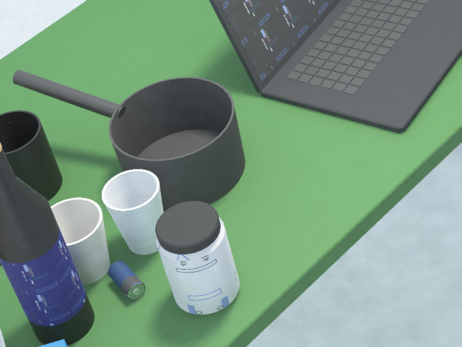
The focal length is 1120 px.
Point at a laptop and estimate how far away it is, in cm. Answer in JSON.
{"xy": [346, 53], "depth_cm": 164.1}
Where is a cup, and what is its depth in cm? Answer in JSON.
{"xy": [77, 227], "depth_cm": 142.9}
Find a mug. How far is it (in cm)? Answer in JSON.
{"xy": [32, 155], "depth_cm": 149.0}
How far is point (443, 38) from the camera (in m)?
1.624
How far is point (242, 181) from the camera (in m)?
1.499
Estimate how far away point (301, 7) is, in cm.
167.4
